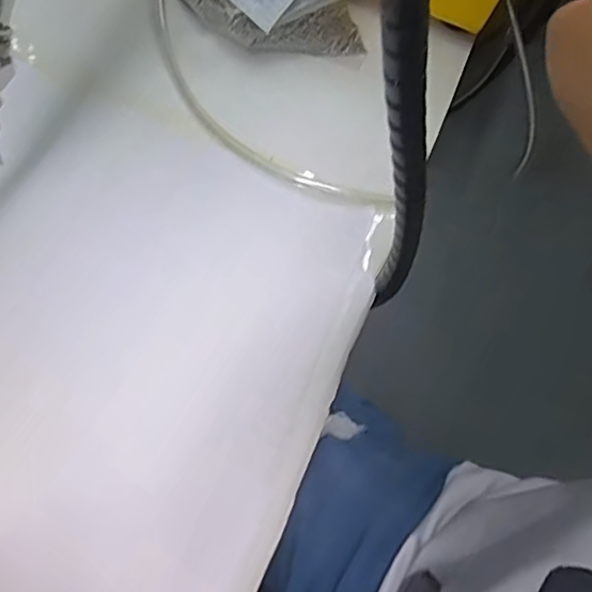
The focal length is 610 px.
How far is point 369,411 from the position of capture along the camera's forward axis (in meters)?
0.549

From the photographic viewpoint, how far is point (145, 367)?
0.450m

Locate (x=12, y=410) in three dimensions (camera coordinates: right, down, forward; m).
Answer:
(-0.201, 0.081, 0.420)

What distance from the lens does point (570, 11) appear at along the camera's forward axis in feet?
1.033

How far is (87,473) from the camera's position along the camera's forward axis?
0.426 metres

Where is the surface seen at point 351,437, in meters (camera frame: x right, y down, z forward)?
(0.041, 0.111, 0.514)

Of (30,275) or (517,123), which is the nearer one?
(30,275)

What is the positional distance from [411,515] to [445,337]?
0.255 meters

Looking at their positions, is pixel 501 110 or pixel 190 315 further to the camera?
pixel 501 110

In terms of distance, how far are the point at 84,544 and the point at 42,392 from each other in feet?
0.343

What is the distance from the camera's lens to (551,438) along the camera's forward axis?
2.277 feet

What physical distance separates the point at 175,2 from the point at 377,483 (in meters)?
0.416

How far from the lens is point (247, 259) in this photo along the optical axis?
44.4cm

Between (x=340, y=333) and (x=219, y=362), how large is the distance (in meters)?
0.091

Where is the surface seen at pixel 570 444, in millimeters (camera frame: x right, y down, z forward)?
(277, 148, 687)

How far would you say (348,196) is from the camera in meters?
0.430

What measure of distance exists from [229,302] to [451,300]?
30.6 centimetres

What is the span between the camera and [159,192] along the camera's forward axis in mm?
440

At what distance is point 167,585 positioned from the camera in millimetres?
415

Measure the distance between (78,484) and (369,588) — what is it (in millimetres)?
206

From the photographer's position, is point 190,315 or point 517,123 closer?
point 190,315
